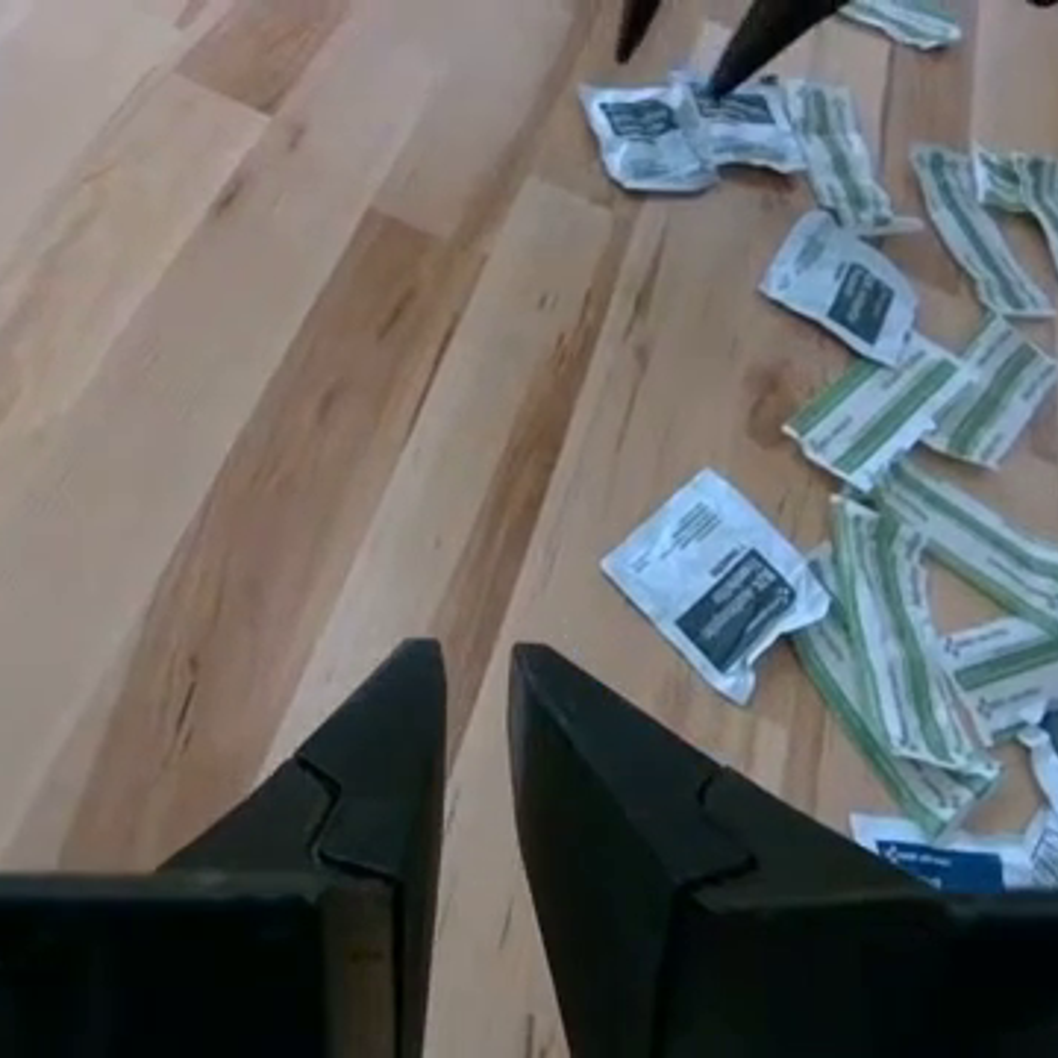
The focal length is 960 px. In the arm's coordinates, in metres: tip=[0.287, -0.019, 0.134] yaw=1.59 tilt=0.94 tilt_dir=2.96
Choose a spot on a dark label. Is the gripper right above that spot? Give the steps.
Dark label: at (747, 601)
Spot straight below the gripper: (291, 917)
Error right in the picture ~ 0.127 m
Error up in the picture ~ 0.092 m
Picture right, in the arm's axes = (cos(yaw), sin(yaw)) = (cos(1.59), sin(1.59)) = (-0.019, 1.000)
Picture up, in the arm's axes = (-sin(yaw), cos(yaw)) = (-1.000, -0.019)
Move = error right * picture right + error up * picture up = 0.127 * (-0.019, 1.000) + 0.092 * (-1.000, -0.019) = (-0.094, 0.125) m
Target = tip + move = (0.287, -0.019) + (-0.094, 0.125) = (0.193, 0.106) m
Distance to move = sqrt((-0.094)**2 + 0.125**2) = 0.156 m
Lined up (within 0.02 m)? 0.156 >= 0.02, so no
